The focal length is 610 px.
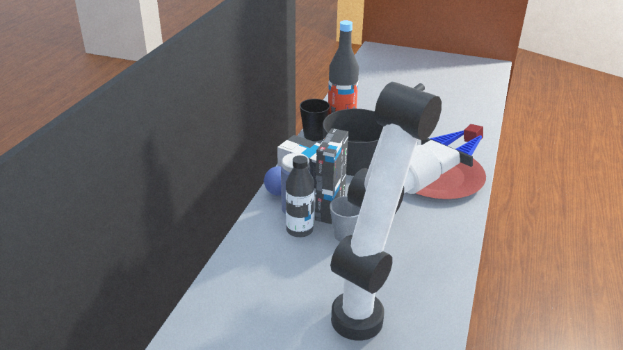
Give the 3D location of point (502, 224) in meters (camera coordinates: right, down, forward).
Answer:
(0.774, 0.201, 2.458)

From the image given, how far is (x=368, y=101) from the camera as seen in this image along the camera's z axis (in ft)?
5.86

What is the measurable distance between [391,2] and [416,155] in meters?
1.11

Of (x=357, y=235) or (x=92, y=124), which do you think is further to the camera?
(x=92, y=124)

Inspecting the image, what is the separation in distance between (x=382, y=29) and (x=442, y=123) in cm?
59.4

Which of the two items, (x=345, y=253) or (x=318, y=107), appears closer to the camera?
(x=345, y=253)

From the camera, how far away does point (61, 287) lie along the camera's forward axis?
1.22 m

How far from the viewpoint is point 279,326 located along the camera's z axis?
3.508 ft

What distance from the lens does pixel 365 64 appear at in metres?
2.00

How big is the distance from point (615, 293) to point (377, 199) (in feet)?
5.22

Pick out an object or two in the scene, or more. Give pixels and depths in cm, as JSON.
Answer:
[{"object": "cup", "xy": [343, 222], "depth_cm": 121.8}, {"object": "cube", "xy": [473, 132], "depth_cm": 118.7}, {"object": "bottle", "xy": [343, 73], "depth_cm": 151.0}]

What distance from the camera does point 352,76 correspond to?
1.52 metres

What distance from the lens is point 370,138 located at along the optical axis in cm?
157.7

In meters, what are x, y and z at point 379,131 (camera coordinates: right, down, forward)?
(0.173, -0.111, 1.548)

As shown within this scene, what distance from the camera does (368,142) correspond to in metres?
1.41

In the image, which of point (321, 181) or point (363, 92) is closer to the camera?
point (321, 181)

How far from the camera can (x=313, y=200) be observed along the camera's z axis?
4.066ft

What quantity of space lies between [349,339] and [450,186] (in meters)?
0.53
